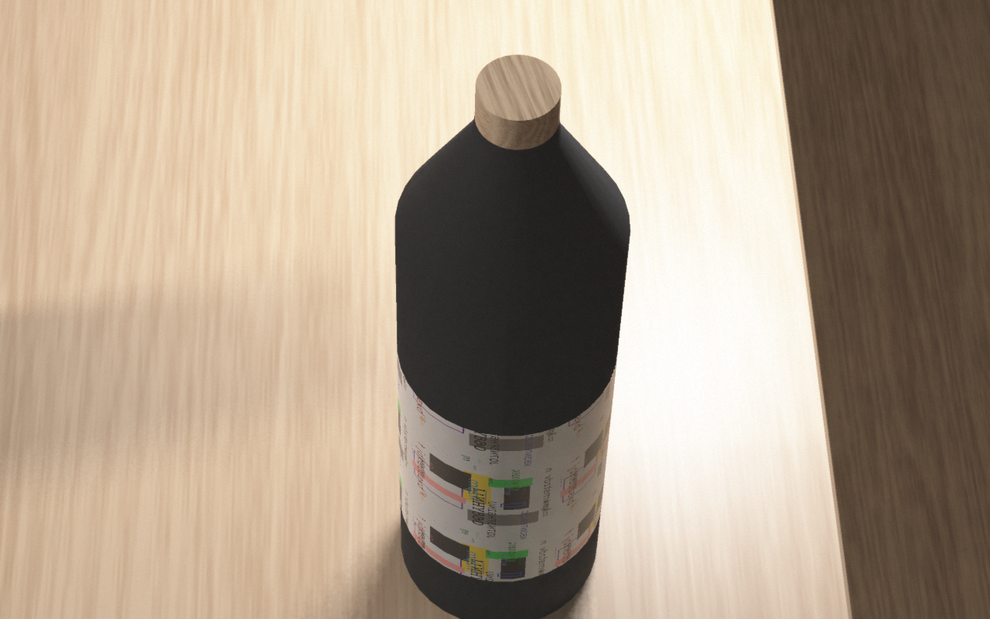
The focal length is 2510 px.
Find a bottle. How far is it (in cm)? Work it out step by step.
Pixel: (506, 352)
Edge pixels: (397, 336), (619, 336)
Size in the image = 619 - 397 = 222 px
True size ≈ 8.5 cm
Distance = focal length · true size / size in the image = 2510 · 8.5 / 222 = 96.1 cm
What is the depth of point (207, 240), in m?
1.217
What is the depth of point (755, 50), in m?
1.295
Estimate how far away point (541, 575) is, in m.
1.069
